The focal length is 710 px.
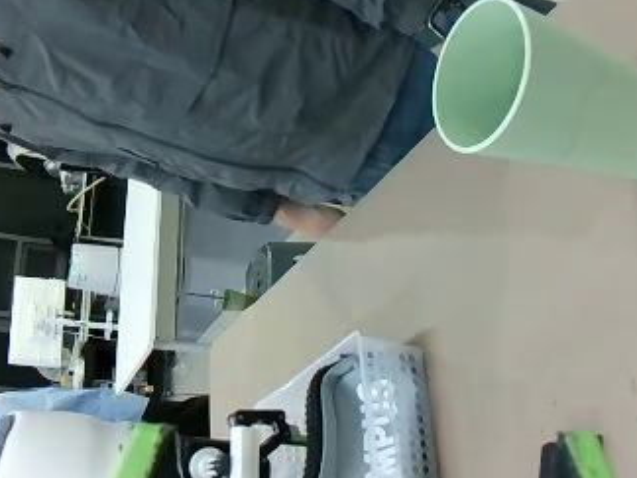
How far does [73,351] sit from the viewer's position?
16.200 ft

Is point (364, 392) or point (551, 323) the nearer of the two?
point (551, 323)

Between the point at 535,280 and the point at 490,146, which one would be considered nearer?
the point at 490,146

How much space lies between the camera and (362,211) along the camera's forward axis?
2.736 ft

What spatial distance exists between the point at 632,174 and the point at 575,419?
0.183 metres

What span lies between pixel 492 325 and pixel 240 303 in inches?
76.34

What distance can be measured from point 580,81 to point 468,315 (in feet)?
0.995

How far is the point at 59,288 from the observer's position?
4.964m

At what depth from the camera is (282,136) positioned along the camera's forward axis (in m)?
0.792

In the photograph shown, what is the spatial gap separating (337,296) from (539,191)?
371 mm

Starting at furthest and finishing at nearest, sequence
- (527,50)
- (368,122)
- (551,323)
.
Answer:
1. (368,122)
2. (551,323)
3. (527,50)

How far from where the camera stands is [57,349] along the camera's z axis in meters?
4.862

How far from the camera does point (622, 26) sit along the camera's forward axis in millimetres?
479

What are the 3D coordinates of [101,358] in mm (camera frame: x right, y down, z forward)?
(-1606, 890, 5023)

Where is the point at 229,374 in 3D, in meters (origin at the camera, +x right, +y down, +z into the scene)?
(-0.157, 0.239, 1.223)

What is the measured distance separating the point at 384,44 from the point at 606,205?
36.7cm

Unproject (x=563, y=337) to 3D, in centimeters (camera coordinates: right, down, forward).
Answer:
(18.2, 7.4, 50.3)

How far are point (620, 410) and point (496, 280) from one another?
6.90 inches

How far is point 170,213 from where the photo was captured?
2027 mm

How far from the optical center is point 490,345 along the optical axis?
1.912 ft

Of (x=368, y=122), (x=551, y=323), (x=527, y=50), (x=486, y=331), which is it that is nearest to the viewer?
(x=527, y=50)

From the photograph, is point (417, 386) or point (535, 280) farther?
point (417, 386)

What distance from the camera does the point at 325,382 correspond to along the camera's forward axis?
2.190ft
